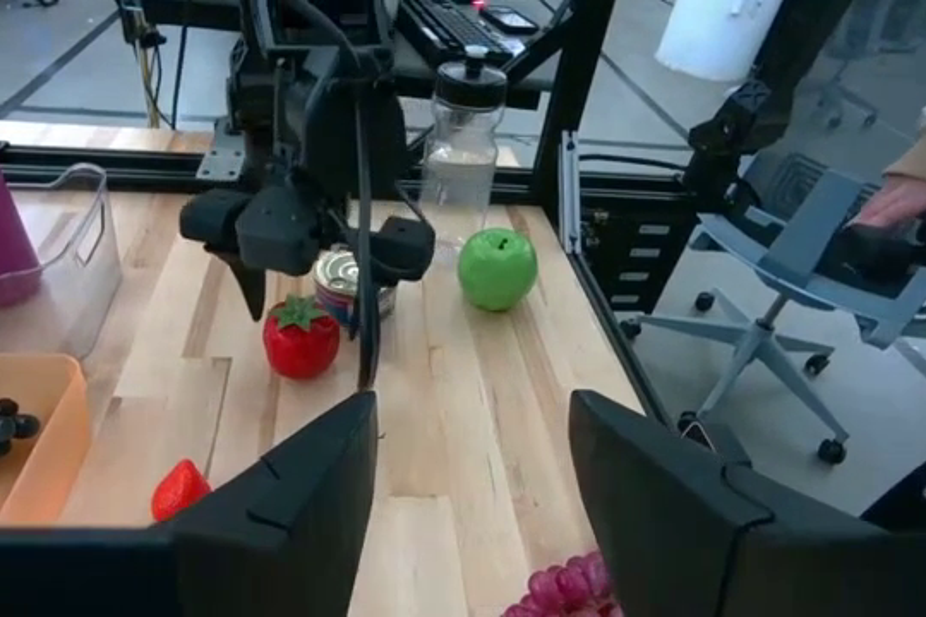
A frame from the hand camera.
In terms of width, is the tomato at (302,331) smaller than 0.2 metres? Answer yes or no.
yes

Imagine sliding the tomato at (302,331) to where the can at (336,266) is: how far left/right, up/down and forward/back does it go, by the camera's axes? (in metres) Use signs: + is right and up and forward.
+0.012, +0.060, +0.094

